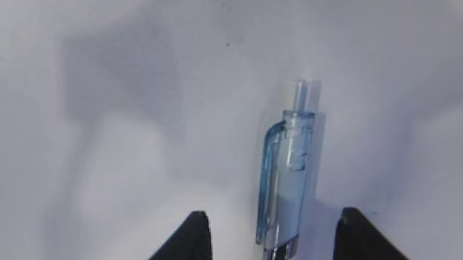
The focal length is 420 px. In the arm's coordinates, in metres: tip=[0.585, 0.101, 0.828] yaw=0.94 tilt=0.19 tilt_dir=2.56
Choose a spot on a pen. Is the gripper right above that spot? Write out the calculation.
Pen: at (283, 237)
Spot straight below the gripper: (269, 191)
Gap right in the picture ≈ 0.005 m
Gap up in the picture ≈ -0.016 m
Picture right, in the arm's axes = (cos(yaw), sin(yaw)) = (cos(0.94), sin(0.94)) = (0.590, 0.808)
Picture up, in the arm's axes = (-sin(yaw), cos(yaw)) = (-0.808, 0.590)
Move = gap right · picture right + gap up · picture up = 0.005 · (0.590, 0.808) + (-0.016) · (-0.808, 0.590) = (0.016, -0.005) m
Target = tip + move = (0.585, 0.101) + (0.016, -0.005) = (0.601, 0.096) m
Length of the move = √(0.016² + (-0.005)²) = 0.017 m
Lined up (within 0.02 m)? 0.017 < 0.02, so yes
